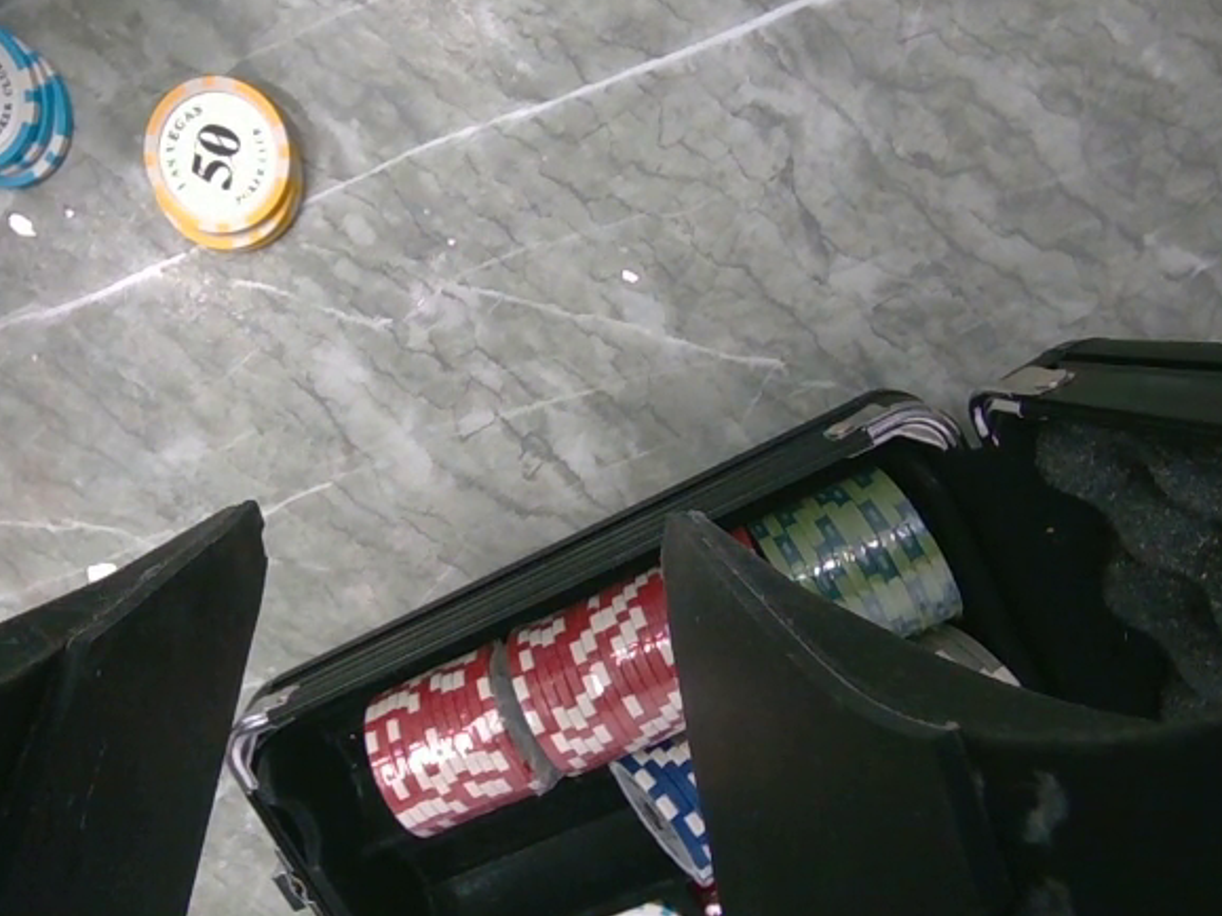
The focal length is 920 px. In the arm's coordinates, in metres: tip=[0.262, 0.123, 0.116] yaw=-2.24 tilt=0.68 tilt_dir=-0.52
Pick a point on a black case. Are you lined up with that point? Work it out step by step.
Black case: at (554, 864)
Going straight down, the gripper lands at: (522, 408)
Gap right in the picture ≈ 0.010 m
Gap up in the picture ≈ -0.137 m
Picture right, in the arm's axes = (cos(yaw), sin(yaw)) = (cos(-2.24), sin(-2.24)) = (-0.620, -0.784)
Picture up, in the arm's axes = (-sin(yaw), cos(yaw)) = (0.784, -0.620)
Move = gap right × picture right + gap up × picture up = 0.010 × (-0.620, -0.784) + (-0.137) × (0.784, -0.620) = (-0.114, 0.077) m
New position = tip + move = (0.262, 0.123) + (-0.114, 0.077) = (0.148, 0.200) m
Distance to move = √((-0.114)² + 0.077²) = 0.138 m
Lined up (within 0.02 m)? 0.138 ≥ 0.02, so no
